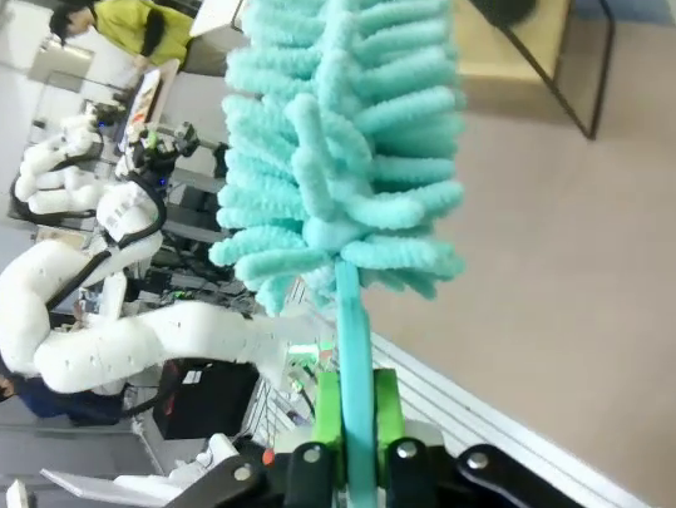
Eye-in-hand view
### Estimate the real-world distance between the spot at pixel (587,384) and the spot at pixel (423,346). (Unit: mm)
270

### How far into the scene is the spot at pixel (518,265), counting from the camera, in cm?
59.9

